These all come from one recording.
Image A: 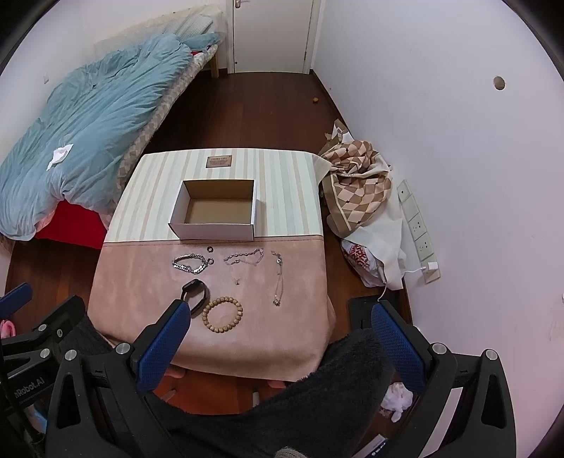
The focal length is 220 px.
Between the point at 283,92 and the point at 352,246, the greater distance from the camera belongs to the point at 283,92.
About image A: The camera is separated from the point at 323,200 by 103.1cm.
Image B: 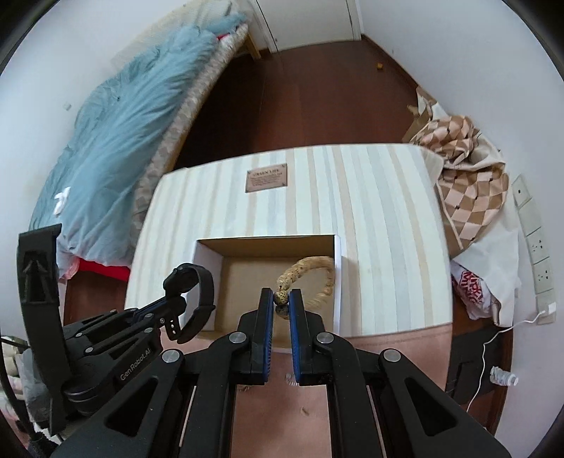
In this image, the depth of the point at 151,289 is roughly 35.3cm.
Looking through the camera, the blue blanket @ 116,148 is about 40.4cm away.
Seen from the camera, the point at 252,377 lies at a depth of 6.4cm.
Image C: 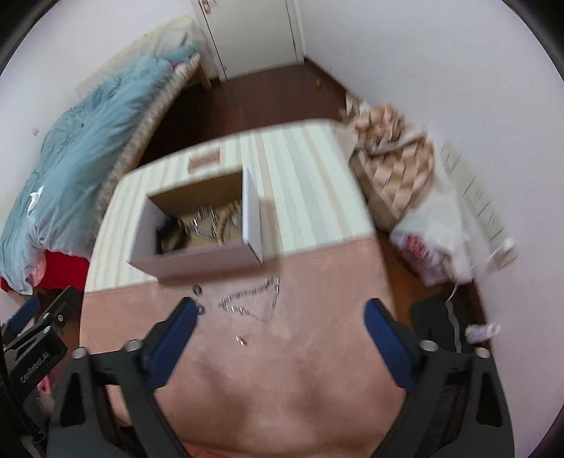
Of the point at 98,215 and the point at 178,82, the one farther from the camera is the point at 178,82.
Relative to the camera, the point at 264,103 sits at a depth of 136.9cm.
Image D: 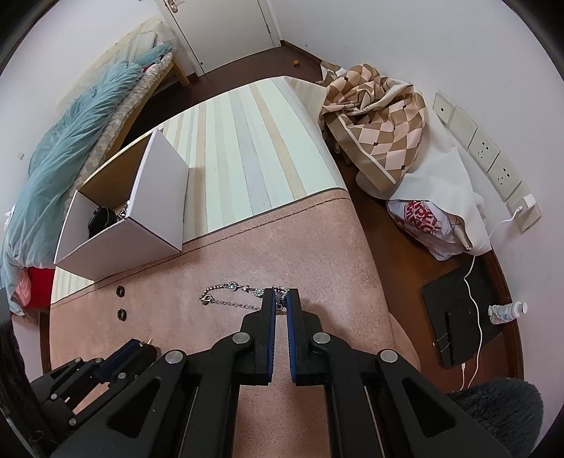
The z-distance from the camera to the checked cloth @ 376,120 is 54.5cm.
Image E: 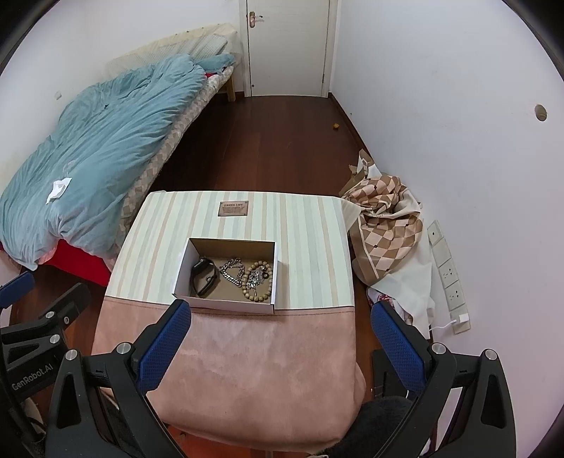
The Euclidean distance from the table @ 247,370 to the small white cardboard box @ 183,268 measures 22.3cm.
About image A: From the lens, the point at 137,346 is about 6.4cm away.
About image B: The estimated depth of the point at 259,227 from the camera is 33.2cm.
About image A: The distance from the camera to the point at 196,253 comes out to 46.0cm.
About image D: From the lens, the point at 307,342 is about 7.6cm away.
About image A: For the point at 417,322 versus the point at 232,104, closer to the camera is the point at 417,322.
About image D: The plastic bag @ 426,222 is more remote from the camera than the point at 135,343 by 26.2cm.
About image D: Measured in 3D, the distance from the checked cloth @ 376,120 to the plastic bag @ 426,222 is 35.3cm.
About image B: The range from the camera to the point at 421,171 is 28.6cm.
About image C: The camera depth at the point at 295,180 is 35.0cm.
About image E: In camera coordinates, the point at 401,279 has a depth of 71.9cm.
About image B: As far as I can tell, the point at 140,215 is 49.3cm from the camera.
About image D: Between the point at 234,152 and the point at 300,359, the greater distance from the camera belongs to the point at 234,152.
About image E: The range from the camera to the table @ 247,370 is 33.7cm.
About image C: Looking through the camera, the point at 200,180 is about 29.5cm away.
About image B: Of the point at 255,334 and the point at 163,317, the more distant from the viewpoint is the point at 163,317.
